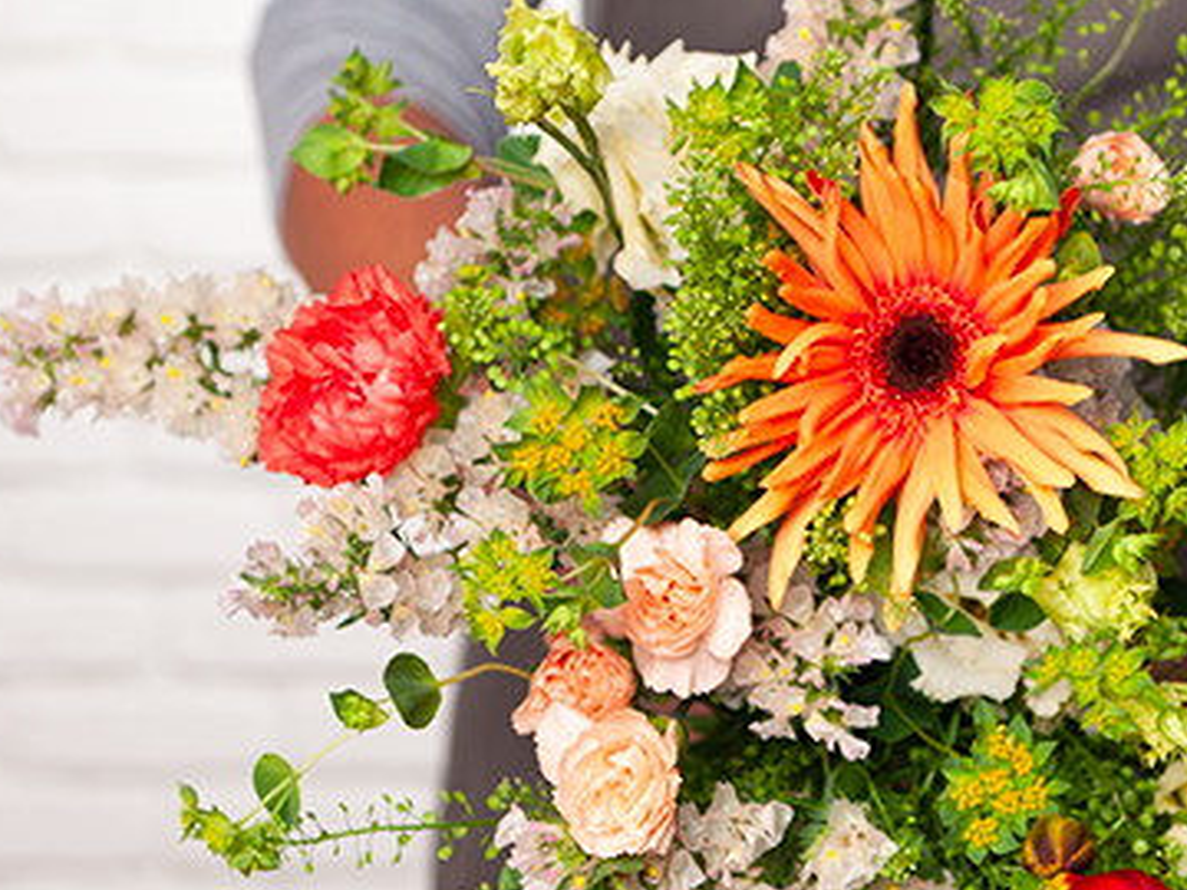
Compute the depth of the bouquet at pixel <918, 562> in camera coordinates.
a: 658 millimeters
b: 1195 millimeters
a: 658 millimeters
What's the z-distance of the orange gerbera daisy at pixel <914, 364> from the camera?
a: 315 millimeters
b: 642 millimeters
b: 642 millimeters
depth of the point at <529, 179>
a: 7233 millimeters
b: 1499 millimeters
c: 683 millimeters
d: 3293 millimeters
c: 683 millimeters
